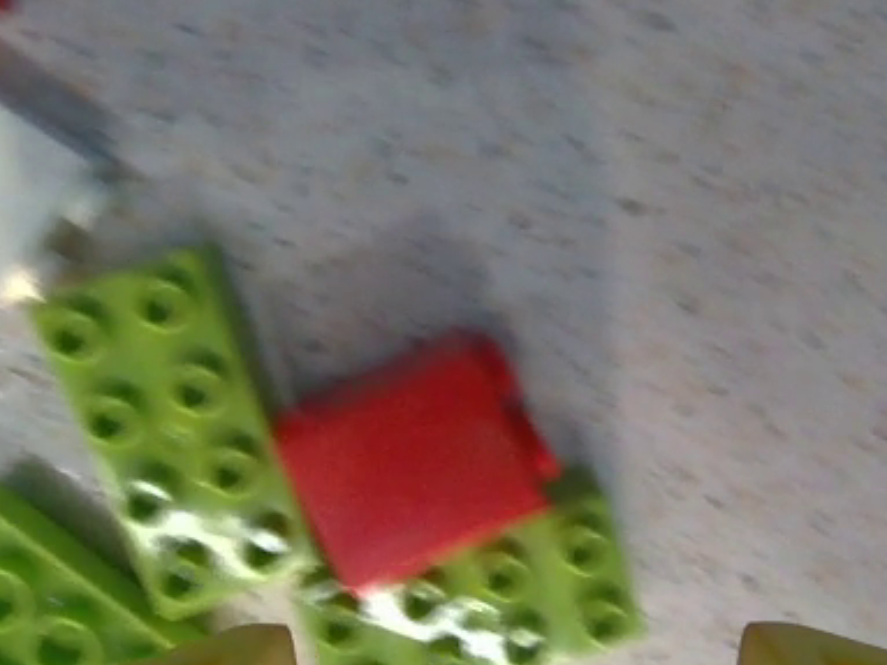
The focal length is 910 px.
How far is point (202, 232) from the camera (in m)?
0.177
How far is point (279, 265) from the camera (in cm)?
18.0
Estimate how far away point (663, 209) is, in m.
0.187
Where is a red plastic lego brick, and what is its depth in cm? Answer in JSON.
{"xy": [420, 457], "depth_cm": 15.7}
